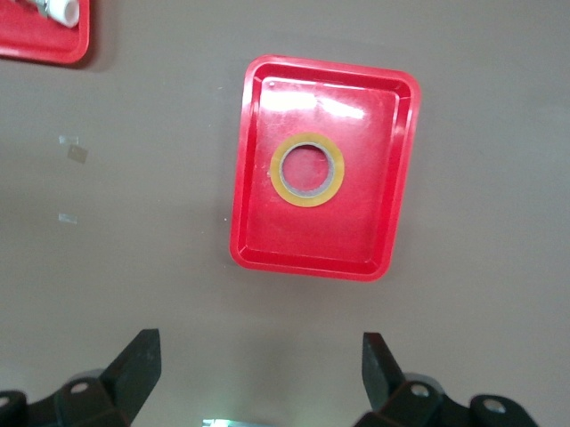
To pick up the tape at (313,197), how wide is it across? I need it in meters.
=> 0.116 m
camera to the plain red tray at (362,108) distance pls
I need it in meters.
=> 0.540 m
How wide must the gripper open to fit around the plain red tray at (362,108)? I need it in meters.
=> 0.261 m
